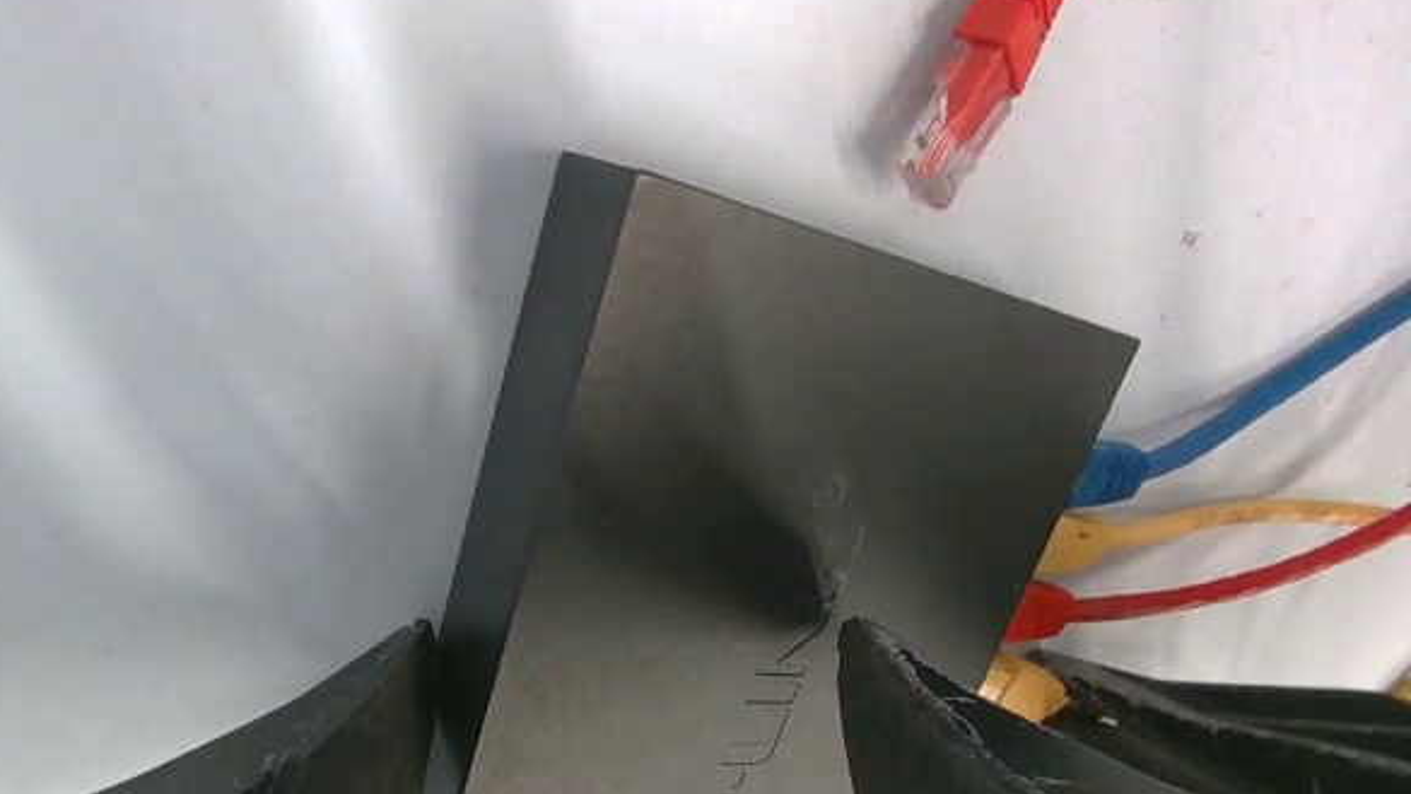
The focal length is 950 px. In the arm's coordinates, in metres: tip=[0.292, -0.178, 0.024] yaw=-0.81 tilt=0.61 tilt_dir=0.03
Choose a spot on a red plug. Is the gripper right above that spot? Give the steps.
Red plug: at (1002, 37)
Spot straight below the gripper: (635, 645)
Error right in the image ≈ 0.063 m
Error up in the image ≈ 0.086 m
Image right, in the arm's axes = (cos(yaw), sin(yaw)) = (cos(-0.81), sin(-0.81)) = (0.689, -0.724)
Image up, in the arm's axes = (-sin(yaw), cos(yaw)) = (0.724, 0.689)
Move = error right × image right + error up × image up = 0.063 × (0.689, -0.724) + 0.086 × (0.724, 0.689) = (0.106, 0.014) m
New position = tip + move = (0.292, -0.178) + (0.106, 0.014) = (0.398, -0.164) m
Length of the move = √(0.106² + 0.014²) = 0.107 m
Lined up (within 0.02 m)? 0.107 ≥ 0.02, so no
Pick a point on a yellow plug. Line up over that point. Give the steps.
Yellow plug: at (1016, 684)
Spot straight below the gripper: (635, 645)
Error right in the image ≈ 0.091 m
Error up in the image ≈ -0.037 m
Image right, in the arm's axes = (cos(yaw), sin(yaw)) = (cos(-0.81), sin(-0.81)) = (0.689, -0.724)
Image up, in the arm's axes = (-sin(yaw), cos(yaw)) = (0.724, 0.689)
Move = error right × image right + error up × image up = 0.091 × (0.689, -0.724) + (-0.037) × (0.724, 0.689) = (0.036, -0.091) m
New position = tip + move = (0.292, -0.178) + (0.036, -0.091) = (0.328, -0.269) m
Length of the move = √(0.036² + (-0.091)²) = 0.098 m
Already lined up (within 0.02 m)? 0.098 ≥ 0.02, so no
